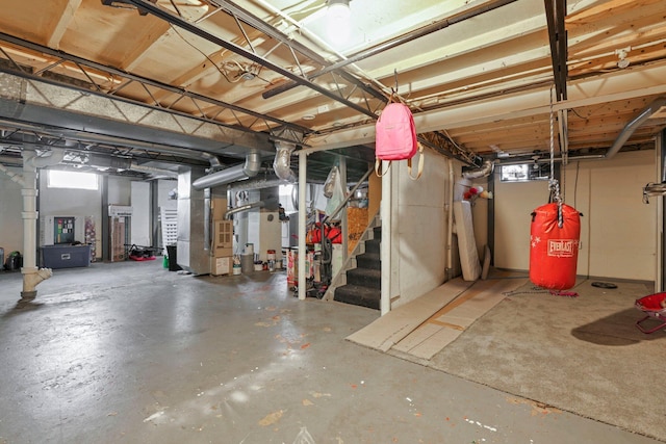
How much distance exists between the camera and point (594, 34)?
7.47 ft

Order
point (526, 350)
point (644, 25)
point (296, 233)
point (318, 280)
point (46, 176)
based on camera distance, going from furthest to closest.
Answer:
point (296, 233), point (46, 176), point (318, 280), point (526, 350), point (644, 25)

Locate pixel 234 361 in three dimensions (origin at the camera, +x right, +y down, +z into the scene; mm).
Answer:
(-914, 1296, 2826)

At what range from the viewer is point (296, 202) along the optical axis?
8992 mm

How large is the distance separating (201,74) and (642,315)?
5.93m

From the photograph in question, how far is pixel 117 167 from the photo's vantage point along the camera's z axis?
6750mm

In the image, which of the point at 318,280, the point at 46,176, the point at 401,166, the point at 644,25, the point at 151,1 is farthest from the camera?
the point at 46,176

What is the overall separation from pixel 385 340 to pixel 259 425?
1610 millimetres

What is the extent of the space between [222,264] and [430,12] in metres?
6.40

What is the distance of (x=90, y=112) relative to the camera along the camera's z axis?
3.24m

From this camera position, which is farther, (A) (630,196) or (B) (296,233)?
(B) (296,233)

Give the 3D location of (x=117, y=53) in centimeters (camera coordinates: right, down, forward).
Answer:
(-191, -149, 269)

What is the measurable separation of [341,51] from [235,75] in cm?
114

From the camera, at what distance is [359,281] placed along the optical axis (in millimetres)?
4938

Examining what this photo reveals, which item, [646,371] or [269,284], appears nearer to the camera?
[646,371]

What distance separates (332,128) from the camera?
4699 mm

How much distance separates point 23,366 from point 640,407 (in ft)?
16.1

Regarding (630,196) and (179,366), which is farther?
(630,196)

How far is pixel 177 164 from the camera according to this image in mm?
6812

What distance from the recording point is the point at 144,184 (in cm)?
1053

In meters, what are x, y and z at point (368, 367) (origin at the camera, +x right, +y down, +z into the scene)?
(0.32, 1.30, 2.71)

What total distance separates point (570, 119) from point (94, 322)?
6954mm

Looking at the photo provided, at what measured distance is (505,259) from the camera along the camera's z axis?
6941mm
